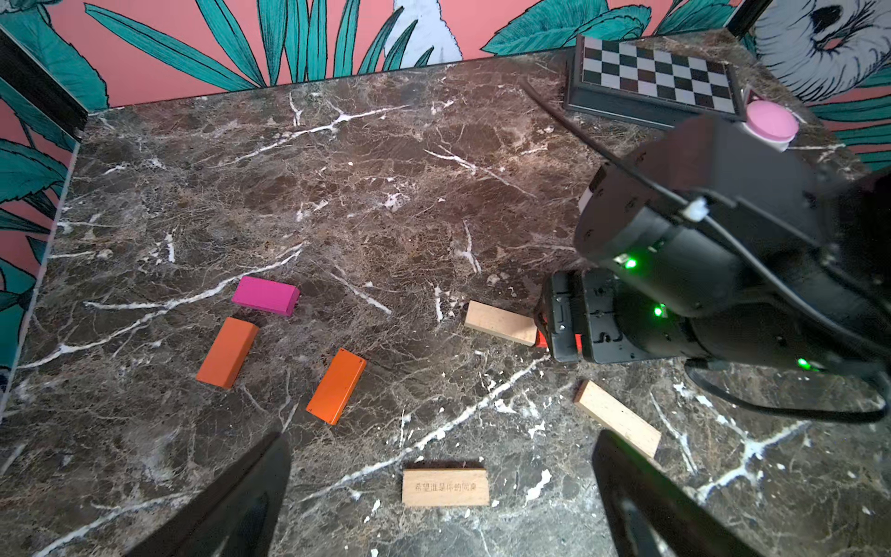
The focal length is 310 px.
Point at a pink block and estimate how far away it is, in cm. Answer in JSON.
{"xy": [261, 294], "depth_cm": 33.2}
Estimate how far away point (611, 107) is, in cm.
47.9
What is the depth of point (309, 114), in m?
0.466
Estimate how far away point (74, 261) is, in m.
0.355
